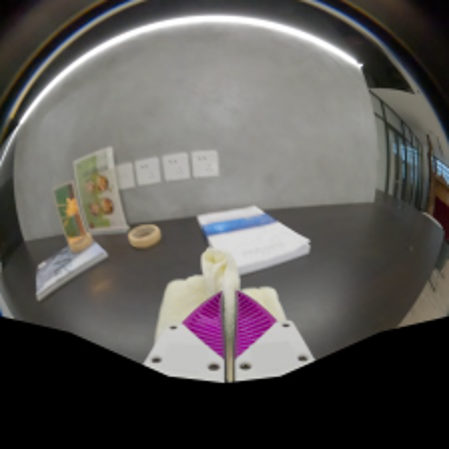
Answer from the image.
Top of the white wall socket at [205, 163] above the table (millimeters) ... 228
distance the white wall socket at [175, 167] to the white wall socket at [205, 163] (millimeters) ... 105
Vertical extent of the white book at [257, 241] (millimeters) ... 25
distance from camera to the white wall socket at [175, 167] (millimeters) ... 564
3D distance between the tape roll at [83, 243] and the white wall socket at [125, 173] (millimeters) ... 291
